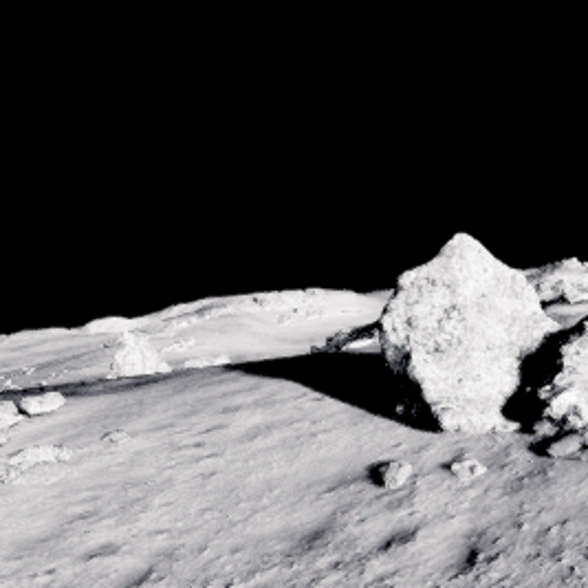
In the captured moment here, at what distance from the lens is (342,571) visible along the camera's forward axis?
828 centimetres

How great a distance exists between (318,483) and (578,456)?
379 cm

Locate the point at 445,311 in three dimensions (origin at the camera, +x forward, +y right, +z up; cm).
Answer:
(1285, 285, -37)

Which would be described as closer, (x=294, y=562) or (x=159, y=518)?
(x=294, y=562)

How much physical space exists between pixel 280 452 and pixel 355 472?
1.81 m

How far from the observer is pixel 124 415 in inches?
620

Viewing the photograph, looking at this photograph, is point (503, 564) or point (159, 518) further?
point (159, 518)

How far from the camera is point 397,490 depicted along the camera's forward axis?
9933mm

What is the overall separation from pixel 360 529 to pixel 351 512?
1.69 ft

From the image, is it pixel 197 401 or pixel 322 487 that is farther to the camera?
pixel 197 401

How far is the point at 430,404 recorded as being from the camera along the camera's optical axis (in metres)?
11.7

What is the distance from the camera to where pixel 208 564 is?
9.10 metres

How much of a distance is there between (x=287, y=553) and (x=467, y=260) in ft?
21.7

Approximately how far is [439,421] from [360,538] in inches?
119

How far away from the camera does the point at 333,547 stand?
8.84 meters

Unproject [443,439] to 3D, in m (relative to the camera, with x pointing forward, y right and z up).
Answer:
(11.22, 2.45, -2.37)

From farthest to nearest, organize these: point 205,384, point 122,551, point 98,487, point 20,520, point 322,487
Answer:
point 205,384 > point 98,487 > point 20,520 > point 322,487 > point 122,551

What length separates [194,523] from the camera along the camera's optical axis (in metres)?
10.3

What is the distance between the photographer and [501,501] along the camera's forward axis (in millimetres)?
8961

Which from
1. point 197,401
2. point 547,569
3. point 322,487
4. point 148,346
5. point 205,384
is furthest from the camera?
point 148,346

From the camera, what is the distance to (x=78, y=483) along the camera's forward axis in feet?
40.4

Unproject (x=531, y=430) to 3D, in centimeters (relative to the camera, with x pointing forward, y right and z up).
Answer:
(1065, 370, -214)

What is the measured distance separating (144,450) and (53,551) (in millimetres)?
3273
